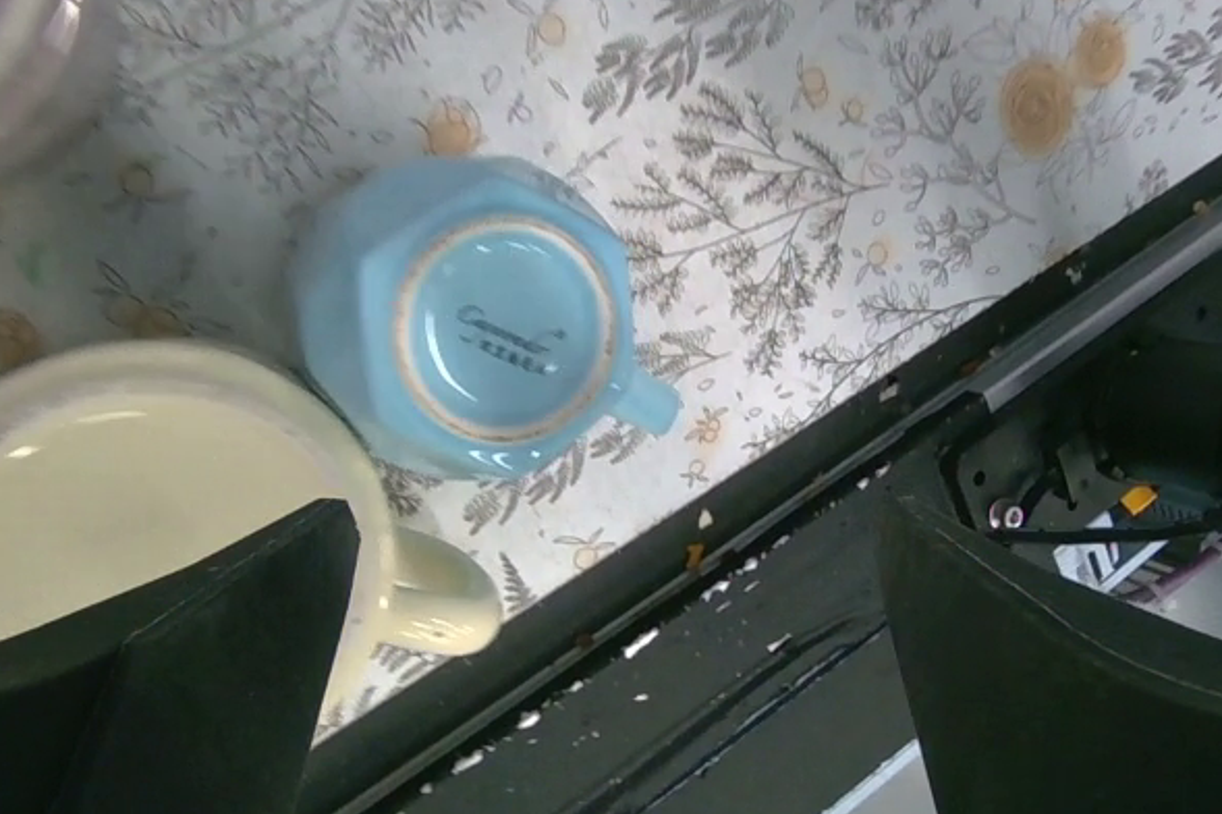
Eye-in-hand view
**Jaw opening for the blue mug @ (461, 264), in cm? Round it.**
Approx. 7 cm

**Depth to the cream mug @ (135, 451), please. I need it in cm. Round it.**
Approx. 18 cm

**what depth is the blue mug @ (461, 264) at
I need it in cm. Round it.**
Approx. 18 cm

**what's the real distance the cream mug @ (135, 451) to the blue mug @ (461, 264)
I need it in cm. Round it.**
Approx. 8 cm

